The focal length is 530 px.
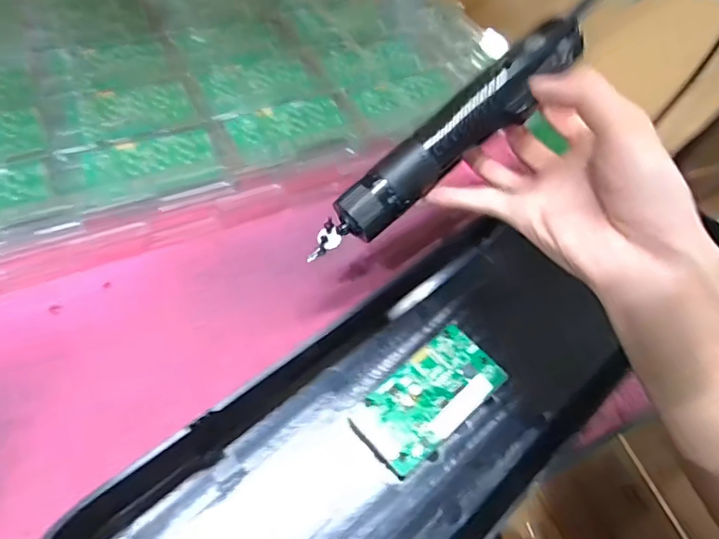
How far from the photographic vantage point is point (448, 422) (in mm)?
322

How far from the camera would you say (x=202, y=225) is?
0.382 meters

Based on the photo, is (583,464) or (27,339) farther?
(583,464)

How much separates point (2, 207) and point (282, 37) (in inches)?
11.30

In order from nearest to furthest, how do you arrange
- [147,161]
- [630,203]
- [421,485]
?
1. [630,203]
2. [421,485]
3. [147,161]

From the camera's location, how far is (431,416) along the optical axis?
0.321 metres

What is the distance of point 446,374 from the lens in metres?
0.335

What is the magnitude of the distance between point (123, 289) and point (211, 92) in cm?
19.3

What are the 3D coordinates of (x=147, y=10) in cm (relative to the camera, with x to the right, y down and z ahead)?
(-20.8, -25.5, 51.1)

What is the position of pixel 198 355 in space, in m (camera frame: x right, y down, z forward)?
(-0.101, 0.054, 0.333)

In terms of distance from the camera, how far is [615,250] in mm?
250

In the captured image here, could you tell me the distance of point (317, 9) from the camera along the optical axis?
0.534 metres

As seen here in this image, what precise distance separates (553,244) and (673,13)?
33.0 cm

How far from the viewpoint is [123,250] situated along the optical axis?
14.45 inches

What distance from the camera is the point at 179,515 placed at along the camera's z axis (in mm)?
283

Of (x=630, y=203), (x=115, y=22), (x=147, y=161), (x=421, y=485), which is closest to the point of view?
(x=630, y=203)

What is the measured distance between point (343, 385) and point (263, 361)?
5.2 centimetres

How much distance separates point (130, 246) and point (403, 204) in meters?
0.195

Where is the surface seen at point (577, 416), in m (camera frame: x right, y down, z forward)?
(0.135, 0.091, 0.332)

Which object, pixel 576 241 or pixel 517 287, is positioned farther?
pixel 517 287

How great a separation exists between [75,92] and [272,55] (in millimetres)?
170

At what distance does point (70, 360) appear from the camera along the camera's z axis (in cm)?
32.3

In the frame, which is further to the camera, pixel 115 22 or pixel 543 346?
pixel 115 22
